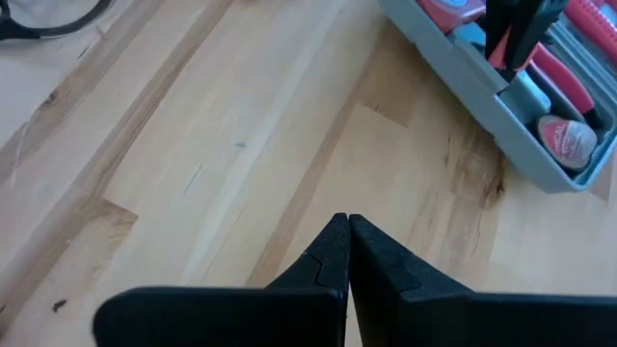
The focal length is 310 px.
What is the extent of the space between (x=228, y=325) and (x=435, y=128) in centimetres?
23.4

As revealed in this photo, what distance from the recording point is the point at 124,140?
0.193 metres

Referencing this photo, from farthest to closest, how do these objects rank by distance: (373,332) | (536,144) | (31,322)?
(536,144) > (31,322) > (373,332)

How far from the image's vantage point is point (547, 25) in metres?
0.185

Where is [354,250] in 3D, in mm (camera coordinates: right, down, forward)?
(12, 20, 86)

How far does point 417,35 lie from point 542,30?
0.073 metres

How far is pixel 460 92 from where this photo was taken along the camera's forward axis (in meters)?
0.219

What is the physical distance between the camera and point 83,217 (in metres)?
0.177

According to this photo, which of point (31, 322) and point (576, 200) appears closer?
point (31, 322)

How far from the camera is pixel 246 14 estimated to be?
9.25 inches

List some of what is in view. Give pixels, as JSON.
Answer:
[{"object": "case", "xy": [502, 93]}]

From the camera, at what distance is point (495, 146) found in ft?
0.801

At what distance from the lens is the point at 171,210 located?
187mm

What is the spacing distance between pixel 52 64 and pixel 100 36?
34 mm

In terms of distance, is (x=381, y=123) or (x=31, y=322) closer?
(x=31, y=322)

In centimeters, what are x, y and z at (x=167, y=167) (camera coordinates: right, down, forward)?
(-9.0, -0.6, 19.3)

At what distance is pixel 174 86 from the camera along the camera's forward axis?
0.209 m

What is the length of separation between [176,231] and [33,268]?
0.074 meters
